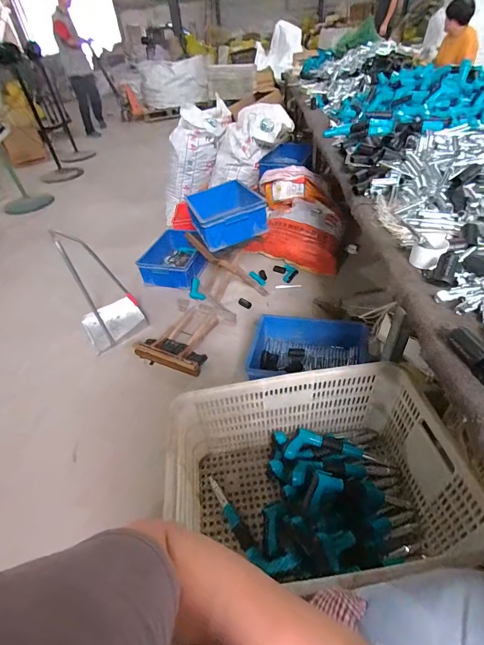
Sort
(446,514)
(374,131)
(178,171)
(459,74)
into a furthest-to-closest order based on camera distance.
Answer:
(178,171) > (459,74) > (374,131) > (446,514)

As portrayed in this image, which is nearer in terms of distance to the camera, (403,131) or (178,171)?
(403,131)

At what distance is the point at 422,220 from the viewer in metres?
0.787

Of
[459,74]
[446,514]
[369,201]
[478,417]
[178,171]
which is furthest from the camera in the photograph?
[178,171]

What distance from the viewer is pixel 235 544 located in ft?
2.661

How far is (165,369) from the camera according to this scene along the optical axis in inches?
51.19

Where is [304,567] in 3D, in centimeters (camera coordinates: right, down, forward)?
(13.8, 54.4, 70.5)

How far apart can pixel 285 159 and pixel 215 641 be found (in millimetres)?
2222

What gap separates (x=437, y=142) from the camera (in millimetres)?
951

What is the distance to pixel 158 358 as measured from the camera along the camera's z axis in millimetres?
1293

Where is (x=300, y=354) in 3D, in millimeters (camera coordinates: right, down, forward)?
(232, 127, 1249)

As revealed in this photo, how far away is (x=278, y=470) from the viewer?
2.751ft

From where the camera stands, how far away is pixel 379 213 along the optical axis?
86.9 centimetres

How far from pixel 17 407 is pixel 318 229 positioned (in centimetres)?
152.8

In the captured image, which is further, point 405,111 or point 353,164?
point 405,111

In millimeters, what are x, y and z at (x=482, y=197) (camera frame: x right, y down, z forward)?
(602, -312, 793)

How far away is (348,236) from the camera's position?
1.818 m

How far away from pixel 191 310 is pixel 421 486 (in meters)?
1.059

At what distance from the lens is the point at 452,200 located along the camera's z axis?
0.802m

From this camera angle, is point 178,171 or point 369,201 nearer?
point 369,201

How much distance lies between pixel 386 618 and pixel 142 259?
1.657m

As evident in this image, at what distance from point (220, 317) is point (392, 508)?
0.923 metres

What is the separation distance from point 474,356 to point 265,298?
3.660 ft
